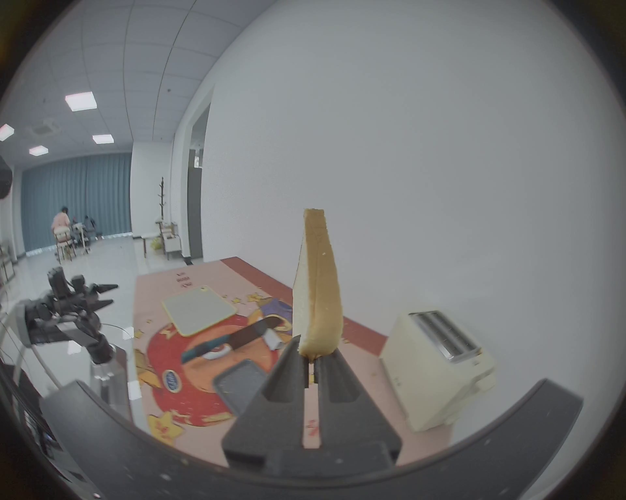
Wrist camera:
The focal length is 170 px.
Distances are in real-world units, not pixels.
The distance separating the spot at pixel (x=436, y=352) and the spot at pixel (x=244, y=129) is roughly 123.3 cm.
The distance separating the spot at pixel (x=379, y=282) and the spot at pixel (x=276, y=118) is roughly 79.7 cm.
The distance separating the spot at pixel (x=181, y=275) and the spot at pixel (x=446, y=288) is roughly 102.0 cm.
From the camera's viewpoint, the farther of the spot at pixel (x=276, y=118) and the spot at pixel (x=407, y=224) is the spot at pixel (x=276, y=118).
